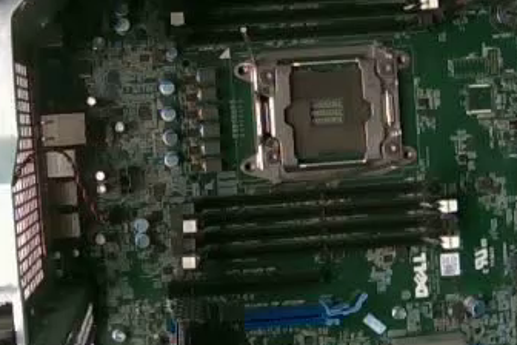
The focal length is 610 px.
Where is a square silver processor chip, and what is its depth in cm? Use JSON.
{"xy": [326, 105], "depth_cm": 35.3}
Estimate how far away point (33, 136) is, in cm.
31.3
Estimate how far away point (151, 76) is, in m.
0.35
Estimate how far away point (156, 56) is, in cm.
35.4
